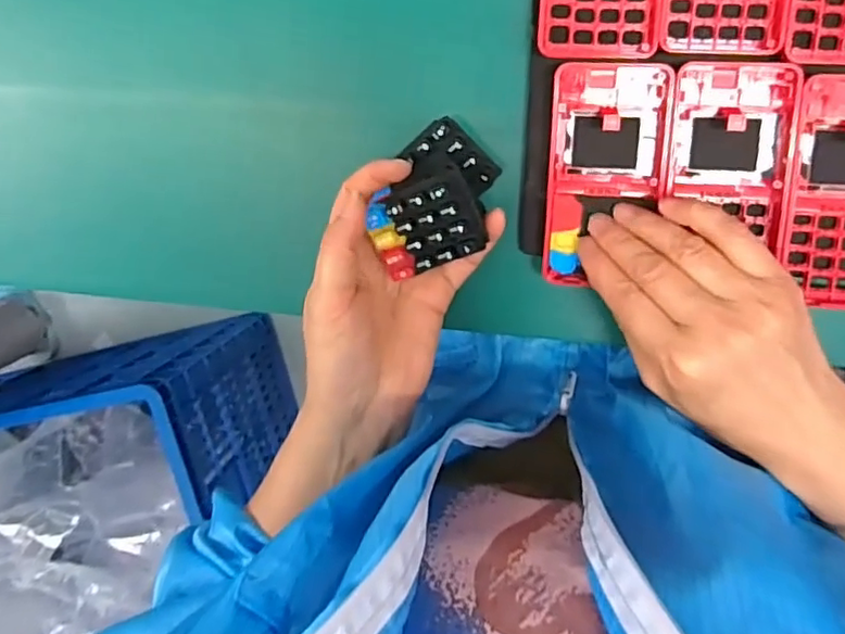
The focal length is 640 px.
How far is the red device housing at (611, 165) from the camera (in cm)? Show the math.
Endpoints: (598, 62), (583, 285)
Actual span ≈ 12.2 cm
Span in the image = √((598 - 583)² + (285 - 62)²) = 224 px
Distance from the camera = focal length × actual span / span in the image = 640 × 12.2 / 224 = 34.9 cm
